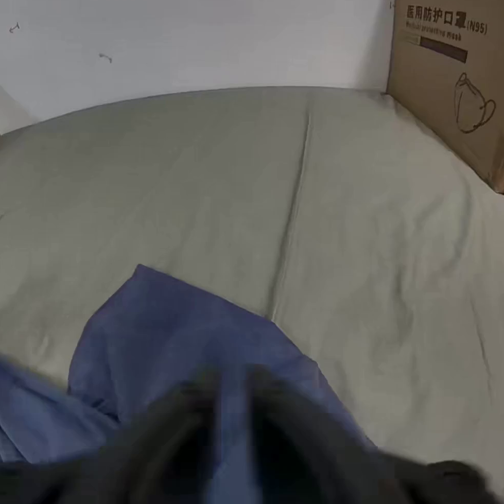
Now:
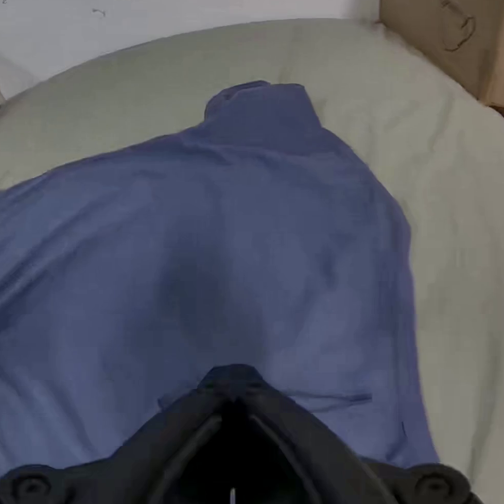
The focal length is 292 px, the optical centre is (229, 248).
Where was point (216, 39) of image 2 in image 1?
[225, 104]
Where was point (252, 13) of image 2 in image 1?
[261, 77]
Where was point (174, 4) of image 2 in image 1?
[183, 60]
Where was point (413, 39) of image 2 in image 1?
[423, 116]
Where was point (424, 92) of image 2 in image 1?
[443, 182]
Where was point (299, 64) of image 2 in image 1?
[316, 143]
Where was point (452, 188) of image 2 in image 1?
[480, 302]
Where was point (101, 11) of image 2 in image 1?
[108, 57]
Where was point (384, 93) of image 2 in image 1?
[406, 185]
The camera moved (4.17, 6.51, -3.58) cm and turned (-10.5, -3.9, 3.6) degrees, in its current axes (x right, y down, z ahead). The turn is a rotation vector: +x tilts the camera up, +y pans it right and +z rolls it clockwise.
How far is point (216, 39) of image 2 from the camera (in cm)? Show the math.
Match in image 1: (225, 104)
Lens distortion: too large to triangulate
Depth ≈ 65.8 cm
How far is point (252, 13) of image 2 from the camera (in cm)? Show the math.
Match in image 1: (261, 77)
Lens distortion: too large to triangulate
Depth ≈ 73.5 cm
